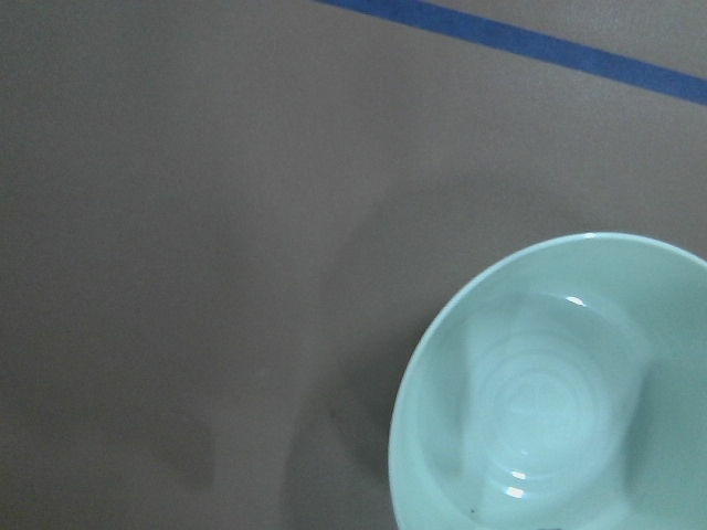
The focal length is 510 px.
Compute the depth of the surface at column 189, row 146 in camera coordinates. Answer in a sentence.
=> From the lens, the surface at column 189, row 146 is about 177 mm away.
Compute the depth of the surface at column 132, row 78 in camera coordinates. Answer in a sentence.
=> From the lens, the surface at column 132, row 78 is about 176 mm away.
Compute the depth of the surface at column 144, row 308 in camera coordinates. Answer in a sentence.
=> From the lens, the surface at column 144, row 308 is about 174 mm away.
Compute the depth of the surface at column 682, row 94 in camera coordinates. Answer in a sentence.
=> From the lens, the surface at column 682, row 94 is about 189 mm away.
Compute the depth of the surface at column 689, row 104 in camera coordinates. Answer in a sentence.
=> From the lens, the surface at column 689, row 104 is about 189 mm away.
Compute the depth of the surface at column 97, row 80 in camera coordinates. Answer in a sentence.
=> From the lens, the surface at column 97, row 80 is about 175 mm away.
